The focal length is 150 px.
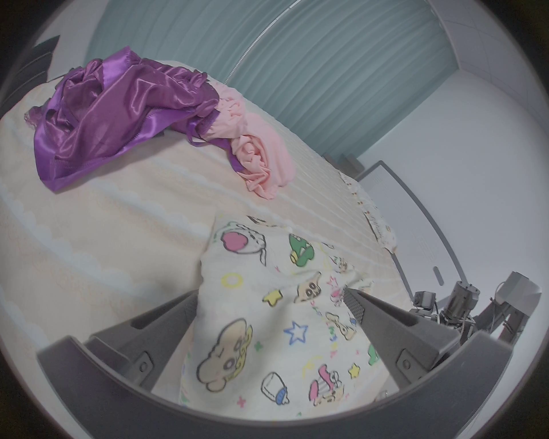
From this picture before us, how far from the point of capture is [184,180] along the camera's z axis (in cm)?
17.2

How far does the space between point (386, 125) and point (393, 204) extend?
3.330 ft

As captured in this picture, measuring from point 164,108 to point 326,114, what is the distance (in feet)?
5.141

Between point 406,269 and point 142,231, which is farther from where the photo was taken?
point 406,269

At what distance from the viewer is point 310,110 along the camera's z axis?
3.922 ft

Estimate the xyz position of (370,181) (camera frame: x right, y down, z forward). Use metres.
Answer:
(1.047, -0.418, 1.404)

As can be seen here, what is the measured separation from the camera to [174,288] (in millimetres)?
102

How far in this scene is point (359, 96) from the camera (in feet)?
3.521

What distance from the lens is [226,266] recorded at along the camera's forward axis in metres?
0.107

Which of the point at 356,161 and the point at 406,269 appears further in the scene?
the point at 356,161

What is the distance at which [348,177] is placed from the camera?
3.820 ft

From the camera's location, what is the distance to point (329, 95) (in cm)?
108.2

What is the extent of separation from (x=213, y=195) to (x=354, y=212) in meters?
0.807

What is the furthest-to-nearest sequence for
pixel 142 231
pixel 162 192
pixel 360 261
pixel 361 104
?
pixel 361 104
pixel 360 261
pixel 162 192
pixel 142 231

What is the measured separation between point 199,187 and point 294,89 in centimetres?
141.6

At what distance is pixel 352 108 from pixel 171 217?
5.892ft

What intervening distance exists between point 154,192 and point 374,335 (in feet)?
0.723

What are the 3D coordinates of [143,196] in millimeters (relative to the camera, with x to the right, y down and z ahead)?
(-136, -24, 123)

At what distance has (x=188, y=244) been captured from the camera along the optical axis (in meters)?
0.133

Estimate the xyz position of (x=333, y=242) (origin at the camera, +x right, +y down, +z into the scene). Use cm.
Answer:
(14.9, 5.7, 35.2)

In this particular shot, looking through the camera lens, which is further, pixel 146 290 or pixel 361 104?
pixel 361 104

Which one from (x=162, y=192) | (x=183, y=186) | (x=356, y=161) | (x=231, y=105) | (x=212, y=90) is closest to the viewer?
(x=162, y=192)

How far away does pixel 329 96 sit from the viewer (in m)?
1.087
